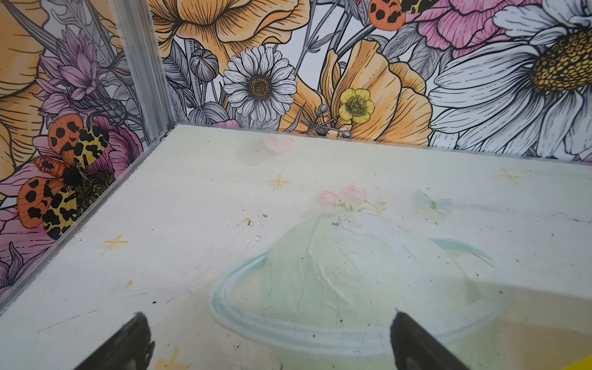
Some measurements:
estimated depth of the point at column 42, row 336 (centimetres) = 17.3
Euclidean distance the point at column 555, row 155 to the point at column 339, row 362 (centimetres) = 52.7
depth of the point at column 339, row 362 (centimetres) = 18.5
the point at column 451, row 335 depth (centimetres) = 20.9
farther of the point at column 555, row 155 and the point at column 518, row 240 = point at column 555, row 155
viewer distance to the point at column 365, row 88 (centimetres) = 42.8
the point at column 30, row 367 distance from lens (centimetres) = 15.8
real distance the point at column 42, row 336 to the point at column 365, row 88 (centimetres) = 48.1
